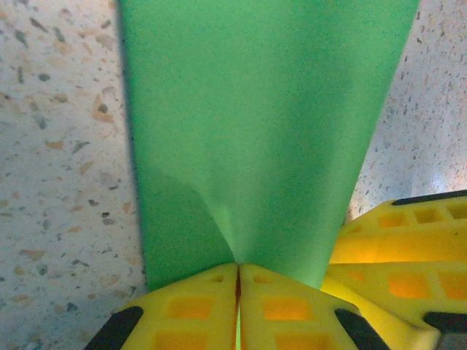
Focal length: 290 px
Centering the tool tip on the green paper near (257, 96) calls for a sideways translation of 0.2 inches right.
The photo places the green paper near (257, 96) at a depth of 3.2 inches.
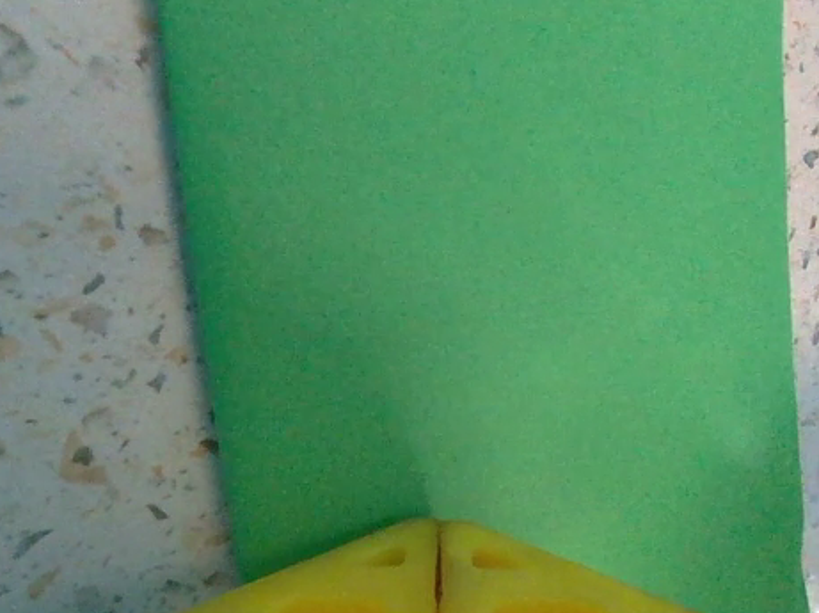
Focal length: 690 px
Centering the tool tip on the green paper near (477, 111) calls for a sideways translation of 0.2 inches right.
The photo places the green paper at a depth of 3.4 inches.
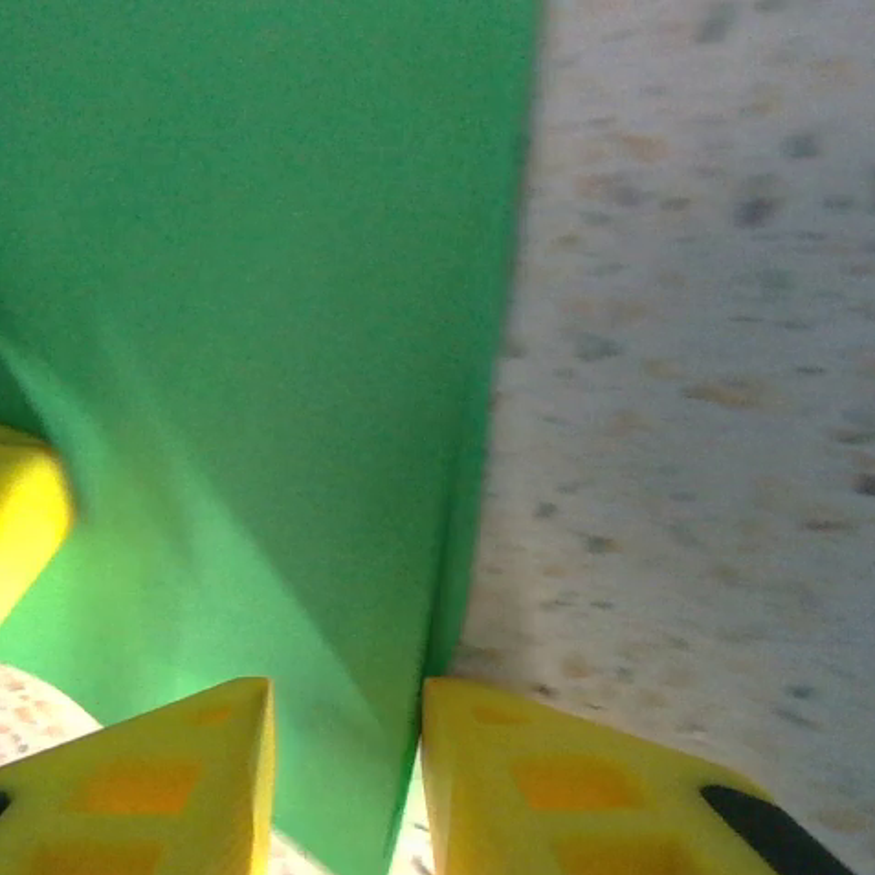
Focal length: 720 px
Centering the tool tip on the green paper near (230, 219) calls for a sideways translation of 0.6 inches left.
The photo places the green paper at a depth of 3.6 inches.
